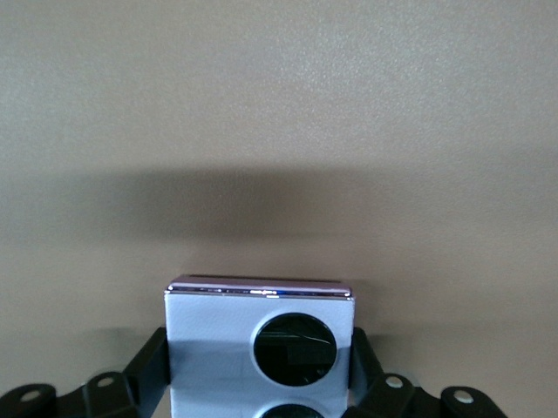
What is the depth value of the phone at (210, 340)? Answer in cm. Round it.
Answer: ~13 centimetres.
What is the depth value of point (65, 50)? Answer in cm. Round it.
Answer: ~12 centimetres.
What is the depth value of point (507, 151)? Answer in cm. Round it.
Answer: ~12 centimetres.
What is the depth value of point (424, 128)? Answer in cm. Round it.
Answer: ~12 centimetres.
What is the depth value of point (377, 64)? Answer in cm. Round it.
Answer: ~12 centimetres.
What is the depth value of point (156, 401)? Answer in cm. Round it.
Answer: ~13 centimetres.
